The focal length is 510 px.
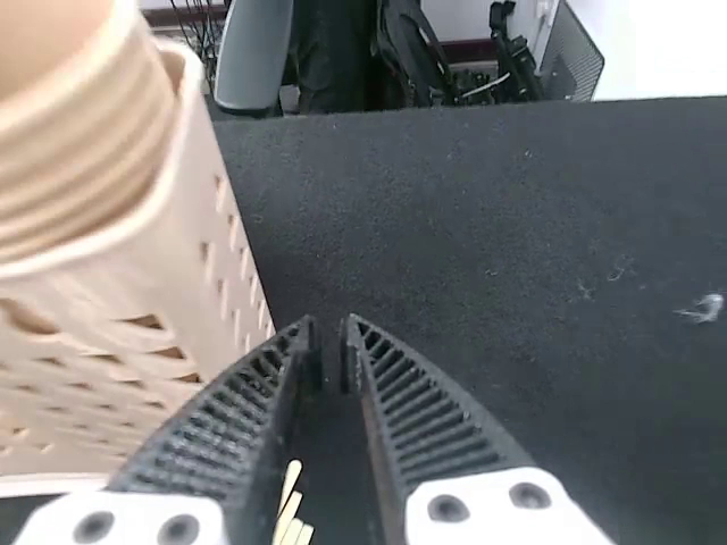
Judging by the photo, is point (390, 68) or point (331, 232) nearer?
point (331, 232)

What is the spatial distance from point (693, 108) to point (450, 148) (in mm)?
175

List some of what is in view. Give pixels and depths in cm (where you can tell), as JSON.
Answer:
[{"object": "paper cups", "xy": [69, 125], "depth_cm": 10.0}, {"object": "basket", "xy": [124, 376]}]

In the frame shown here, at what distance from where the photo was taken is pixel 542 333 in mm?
265

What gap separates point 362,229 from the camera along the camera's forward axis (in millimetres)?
315

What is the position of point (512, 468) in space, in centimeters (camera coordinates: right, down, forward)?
(2.5, 3.3, 8.5)

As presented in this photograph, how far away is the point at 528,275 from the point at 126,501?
9.82 inches

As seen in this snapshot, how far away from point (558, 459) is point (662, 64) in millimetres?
895

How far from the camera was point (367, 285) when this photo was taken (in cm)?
29.0

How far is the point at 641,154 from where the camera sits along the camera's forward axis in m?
0.339

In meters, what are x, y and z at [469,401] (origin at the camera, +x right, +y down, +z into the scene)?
(0.022, 0.027, 0.101)

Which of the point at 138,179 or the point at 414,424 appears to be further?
the point at 138,179

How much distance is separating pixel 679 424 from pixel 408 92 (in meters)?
0.931

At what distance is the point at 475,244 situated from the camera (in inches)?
11.93

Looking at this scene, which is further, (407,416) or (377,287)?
(377,287)

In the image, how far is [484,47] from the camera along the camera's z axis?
1644 mm

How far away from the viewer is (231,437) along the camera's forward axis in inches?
3.64

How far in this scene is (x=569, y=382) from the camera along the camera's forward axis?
24.8 centimetres
